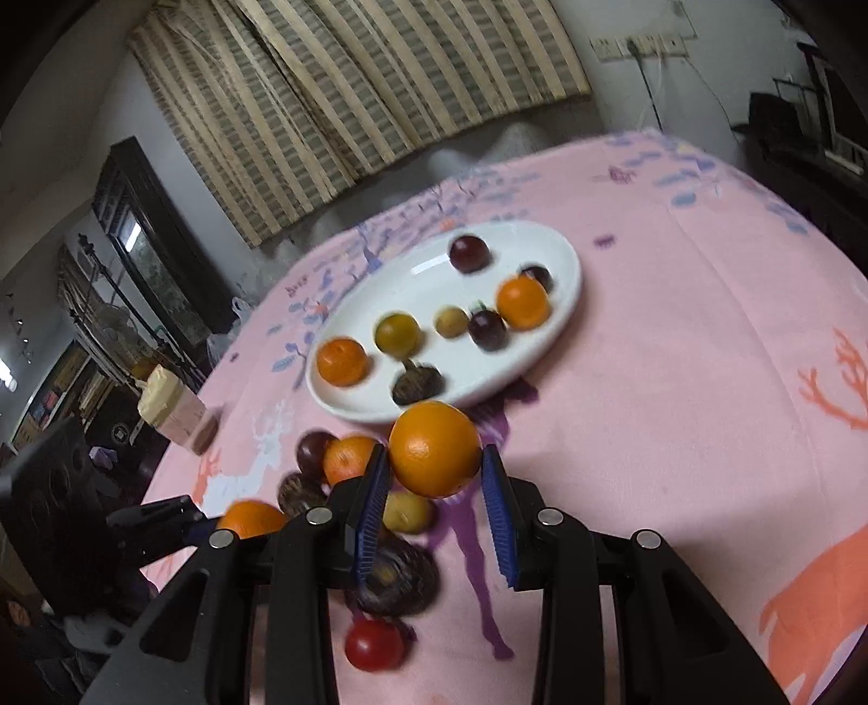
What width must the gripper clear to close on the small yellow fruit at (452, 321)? Approximately 2.7 cm.
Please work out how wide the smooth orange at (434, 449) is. Approximately 3.4 cm.
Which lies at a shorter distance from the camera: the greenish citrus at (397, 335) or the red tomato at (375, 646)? The red tomato.
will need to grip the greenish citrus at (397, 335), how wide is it Approximately 4.1 cm.
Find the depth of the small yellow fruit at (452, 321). Approximately 26.1 cm.
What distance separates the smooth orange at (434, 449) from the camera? Approximately 11.2 cm.
